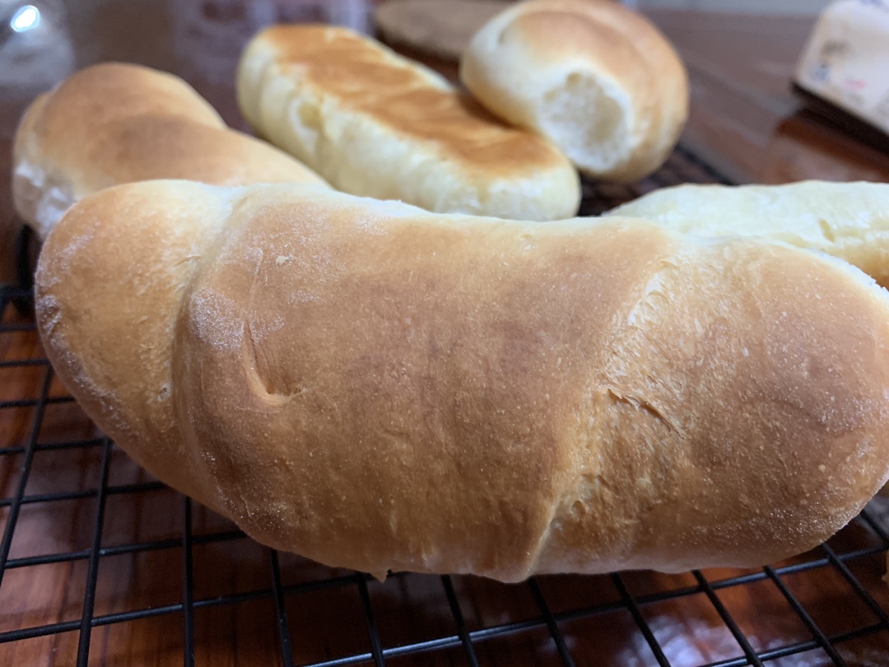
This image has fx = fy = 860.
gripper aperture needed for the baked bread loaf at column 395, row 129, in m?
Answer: 0.049m
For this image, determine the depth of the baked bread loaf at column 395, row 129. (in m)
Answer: 0.296m
